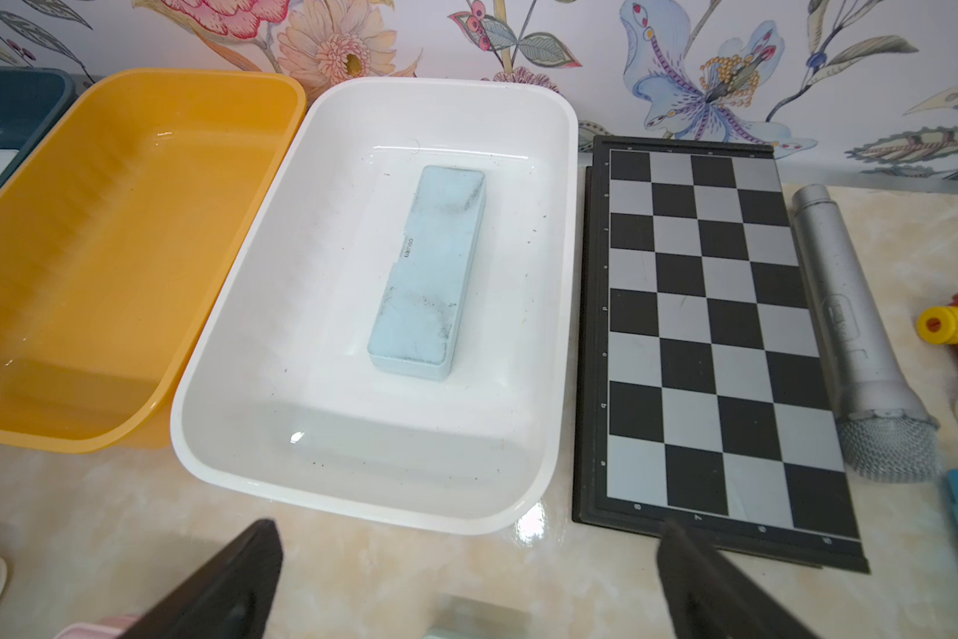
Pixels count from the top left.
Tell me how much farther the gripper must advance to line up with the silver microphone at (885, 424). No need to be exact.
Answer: 13 centimeters more.
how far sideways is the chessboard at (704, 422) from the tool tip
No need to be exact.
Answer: That's 15 centimeters right.
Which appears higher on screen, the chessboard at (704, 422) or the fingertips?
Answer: The chessboard at (704, 422) is higher in the photo.
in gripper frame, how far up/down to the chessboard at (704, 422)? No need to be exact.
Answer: You'd move 8 centimeters down.
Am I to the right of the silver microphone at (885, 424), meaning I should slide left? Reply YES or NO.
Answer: NO
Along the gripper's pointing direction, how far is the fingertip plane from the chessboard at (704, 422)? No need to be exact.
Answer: Around 15 centimeters forward.
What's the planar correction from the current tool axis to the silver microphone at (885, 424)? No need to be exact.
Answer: You'd move 26 centimeters right and 7 centimeters down.
